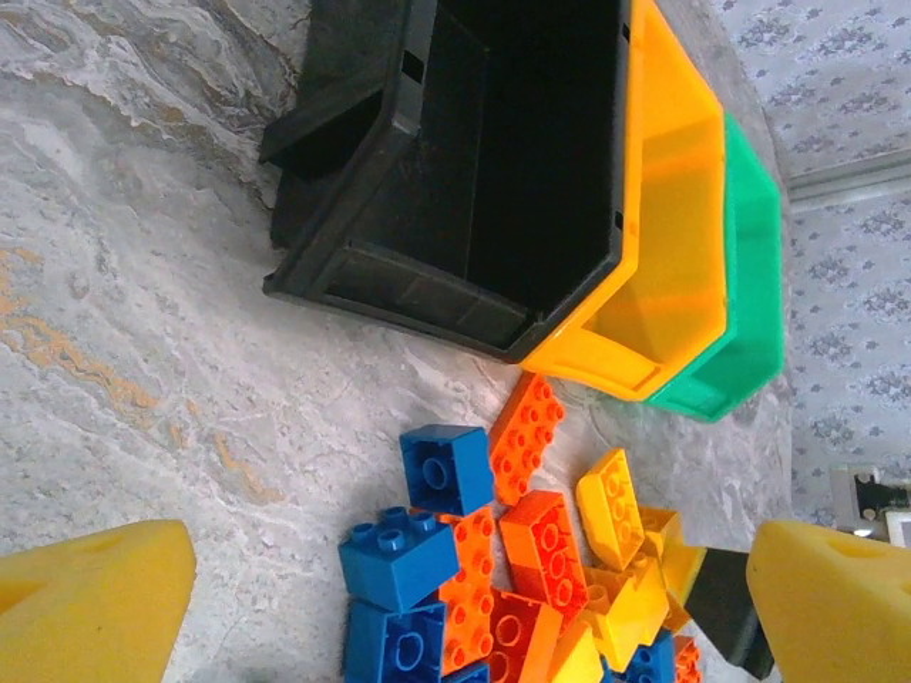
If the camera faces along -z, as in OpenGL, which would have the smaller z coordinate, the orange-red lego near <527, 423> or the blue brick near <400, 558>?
the orange-red lego
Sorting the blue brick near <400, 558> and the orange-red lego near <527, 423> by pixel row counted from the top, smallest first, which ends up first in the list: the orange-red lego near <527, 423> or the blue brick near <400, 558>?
the orange-red lego
